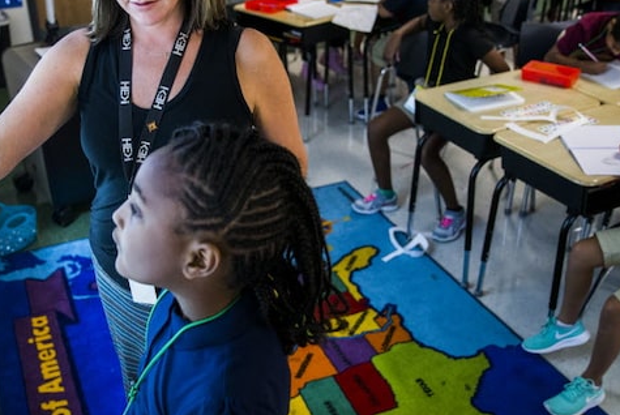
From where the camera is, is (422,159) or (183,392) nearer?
(183,392)

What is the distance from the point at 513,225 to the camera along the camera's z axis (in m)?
3.43

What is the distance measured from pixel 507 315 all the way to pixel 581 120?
82cm

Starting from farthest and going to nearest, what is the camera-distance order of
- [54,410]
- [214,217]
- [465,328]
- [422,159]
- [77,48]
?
[422,159]
[465,328]
[54,410]
[77,48]
[214,217]

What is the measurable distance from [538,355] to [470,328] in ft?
0.88

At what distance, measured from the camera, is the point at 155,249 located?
0.87 m

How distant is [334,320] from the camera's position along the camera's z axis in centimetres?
269

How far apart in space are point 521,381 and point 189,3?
6.02 feet

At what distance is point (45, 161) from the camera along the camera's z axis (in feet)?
10.6

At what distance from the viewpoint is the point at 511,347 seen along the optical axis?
2624 millimetres

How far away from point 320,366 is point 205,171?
179cm

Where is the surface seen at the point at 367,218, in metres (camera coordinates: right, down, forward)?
(0.29, 0.06, 3.46)

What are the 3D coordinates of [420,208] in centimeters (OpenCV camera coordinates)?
(58, 0, 358)

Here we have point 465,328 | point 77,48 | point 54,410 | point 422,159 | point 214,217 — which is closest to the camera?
point 214,217

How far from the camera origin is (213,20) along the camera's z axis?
134 cm

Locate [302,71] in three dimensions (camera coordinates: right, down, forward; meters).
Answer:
(-0.07, -1.10, 5.42)

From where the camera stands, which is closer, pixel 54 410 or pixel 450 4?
pixel 54 410

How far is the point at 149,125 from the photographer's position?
51.2 inches

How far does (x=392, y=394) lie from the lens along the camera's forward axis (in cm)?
240

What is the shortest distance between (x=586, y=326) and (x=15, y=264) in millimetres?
2524

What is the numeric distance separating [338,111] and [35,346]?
2807mm

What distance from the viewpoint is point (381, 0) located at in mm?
4150

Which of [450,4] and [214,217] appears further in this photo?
[450,4]
